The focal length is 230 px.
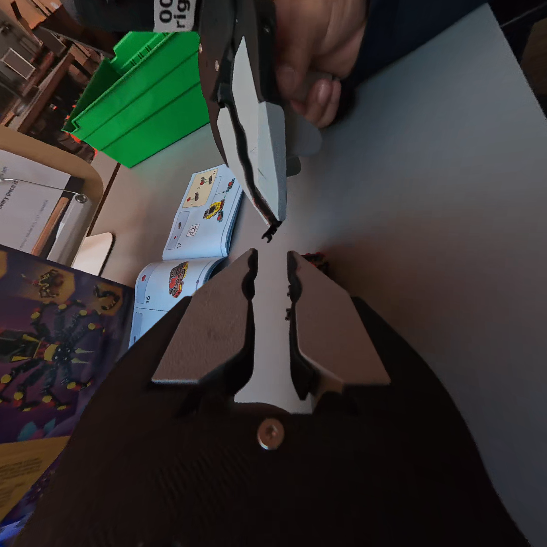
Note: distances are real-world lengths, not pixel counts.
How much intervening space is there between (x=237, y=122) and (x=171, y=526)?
194 millimetres

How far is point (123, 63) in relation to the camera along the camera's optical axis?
1.479 feet

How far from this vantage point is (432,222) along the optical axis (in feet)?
0.500

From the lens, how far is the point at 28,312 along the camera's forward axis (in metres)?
0.198

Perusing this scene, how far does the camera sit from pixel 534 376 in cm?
10.7

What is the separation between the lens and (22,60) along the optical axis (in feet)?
11.538

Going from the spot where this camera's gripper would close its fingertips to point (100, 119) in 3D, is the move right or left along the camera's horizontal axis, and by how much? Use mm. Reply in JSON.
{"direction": "left", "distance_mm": 265}

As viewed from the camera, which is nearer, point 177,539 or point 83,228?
point 177,539

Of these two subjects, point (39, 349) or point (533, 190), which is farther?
point (39, 349)

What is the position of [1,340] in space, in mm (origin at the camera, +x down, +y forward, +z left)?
(53, 181, 214)

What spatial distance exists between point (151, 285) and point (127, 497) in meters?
0.224

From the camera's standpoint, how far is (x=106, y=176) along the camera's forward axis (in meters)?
0.497

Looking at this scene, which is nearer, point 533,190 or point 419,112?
point 533,190

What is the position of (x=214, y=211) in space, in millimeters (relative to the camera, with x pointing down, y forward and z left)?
(-72, 264, 68)

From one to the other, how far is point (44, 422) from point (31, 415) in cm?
1.2

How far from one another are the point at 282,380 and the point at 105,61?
65.5cm

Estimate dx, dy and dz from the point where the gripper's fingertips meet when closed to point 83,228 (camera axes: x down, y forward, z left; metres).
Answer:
(-0.044, 0.144, 0.245)

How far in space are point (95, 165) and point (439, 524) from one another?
2.528 ft

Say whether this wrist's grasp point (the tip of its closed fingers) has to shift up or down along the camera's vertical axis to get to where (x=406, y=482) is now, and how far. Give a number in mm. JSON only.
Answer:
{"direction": "down", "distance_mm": 54}

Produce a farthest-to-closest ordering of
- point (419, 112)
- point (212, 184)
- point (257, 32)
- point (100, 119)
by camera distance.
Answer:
point (100, 119), point (212, 184), point (419, 112), point (257, 32)

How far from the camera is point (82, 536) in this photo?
0.038 m

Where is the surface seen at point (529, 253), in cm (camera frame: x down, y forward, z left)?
(-1.1, 12.3, -13.8)

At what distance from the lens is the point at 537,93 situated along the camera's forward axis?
0.752 metres

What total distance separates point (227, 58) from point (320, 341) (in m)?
0.184

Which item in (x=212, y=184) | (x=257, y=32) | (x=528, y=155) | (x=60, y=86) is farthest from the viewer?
(x=60, y=86)

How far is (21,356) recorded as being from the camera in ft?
0.620

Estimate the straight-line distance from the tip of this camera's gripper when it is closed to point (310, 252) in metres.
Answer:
0.048
